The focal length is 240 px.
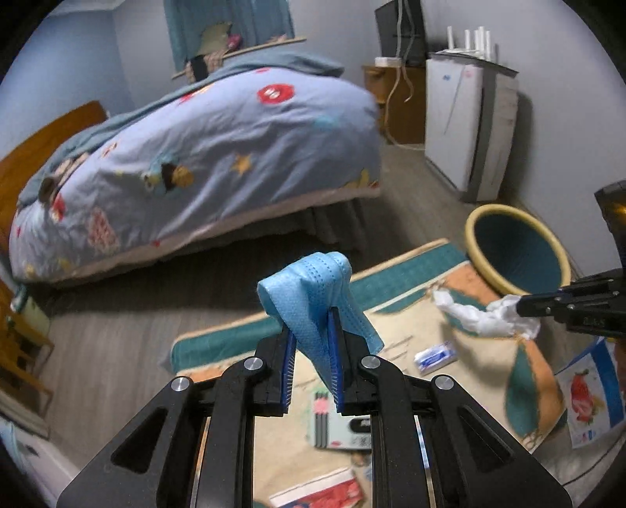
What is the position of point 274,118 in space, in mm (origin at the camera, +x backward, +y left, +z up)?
(-395, 72, 262)

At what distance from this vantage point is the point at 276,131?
0.402 metres

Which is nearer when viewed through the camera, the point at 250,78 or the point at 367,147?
the point at 367,147

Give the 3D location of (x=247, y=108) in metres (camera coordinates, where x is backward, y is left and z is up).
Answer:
(-0.405, 0.133, 0.302)

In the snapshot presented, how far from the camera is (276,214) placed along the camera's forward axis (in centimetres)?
49.2

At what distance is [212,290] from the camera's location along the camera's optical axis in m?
0.700

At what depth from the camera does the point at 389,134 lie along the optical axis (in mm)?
1235

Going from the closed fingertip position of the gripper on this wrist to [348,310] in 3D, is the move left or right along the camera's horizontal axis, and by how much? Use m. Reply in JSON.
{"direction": "right", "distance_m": 0.019}

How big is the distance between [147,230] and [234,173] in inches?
11.88

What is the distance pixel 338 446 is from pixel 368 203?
0.831m

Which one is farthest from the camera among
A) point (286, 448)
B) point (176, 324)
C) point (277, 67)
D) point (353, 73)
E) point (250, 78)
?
point (353, 73)

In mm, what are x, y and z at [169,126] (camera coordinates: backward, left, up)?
(-429, 335, 308)

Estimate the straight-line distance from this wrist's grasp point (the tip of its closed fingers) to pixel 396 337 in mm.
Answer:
217

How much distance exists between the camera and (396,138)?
1248 mm

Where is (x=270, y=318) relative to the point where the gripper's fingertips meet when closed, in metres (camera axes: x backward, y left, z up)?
(-0.211, 0.062, -0.053)

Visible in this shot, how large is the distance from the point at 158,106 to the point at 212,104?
1.204 ft

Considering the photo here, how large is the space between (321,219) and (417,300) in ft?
0.966

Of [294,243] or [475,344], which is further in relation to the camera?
[294,243]

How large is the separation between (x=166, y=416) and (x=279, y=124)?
455 mm

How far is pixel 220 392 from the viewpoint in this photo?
2.36 inches

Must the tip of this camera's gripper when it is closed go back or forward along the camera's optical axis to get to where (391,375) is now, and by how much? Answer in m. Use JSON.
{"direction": "back", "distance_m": 0.063}

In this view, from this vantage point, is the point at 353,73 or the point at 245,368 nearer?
the point at 245,368

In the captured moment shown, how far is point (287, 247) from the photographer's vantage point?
30.86 inches

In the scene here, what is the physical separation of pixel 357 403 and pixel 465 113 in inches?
37.35

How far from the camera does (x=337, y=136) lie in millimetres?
386

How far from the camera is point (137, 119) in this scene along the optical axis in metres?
0.569

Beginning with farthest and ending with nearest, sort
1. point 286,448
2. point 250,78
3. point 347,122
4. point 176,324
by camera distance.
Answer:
point 176,324 → point 250,78 → point 347,122 → point 286,448
